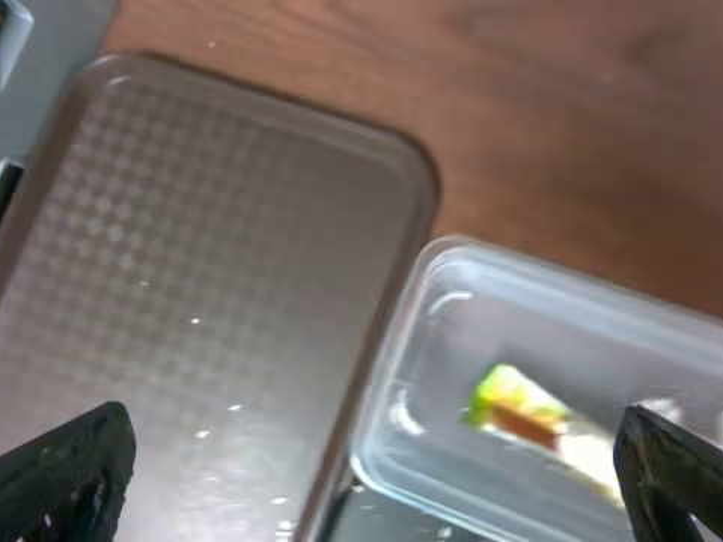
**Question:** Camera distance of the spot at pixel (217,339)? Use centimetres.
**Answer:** approx. 35.6 centimeters

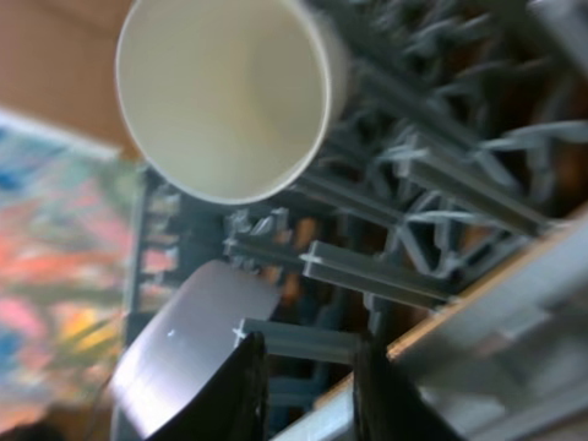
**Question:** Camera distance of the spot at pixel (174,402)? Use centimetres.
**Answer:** approx. 19.8 centimeters

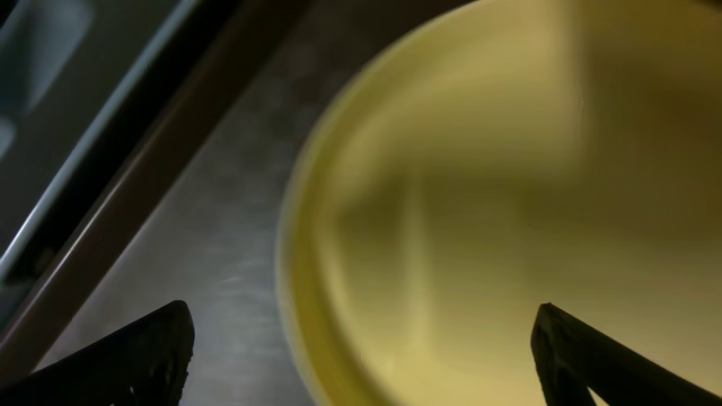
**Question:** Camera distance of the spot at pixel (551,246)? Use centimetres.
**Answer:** approx. 13.9 centimeters

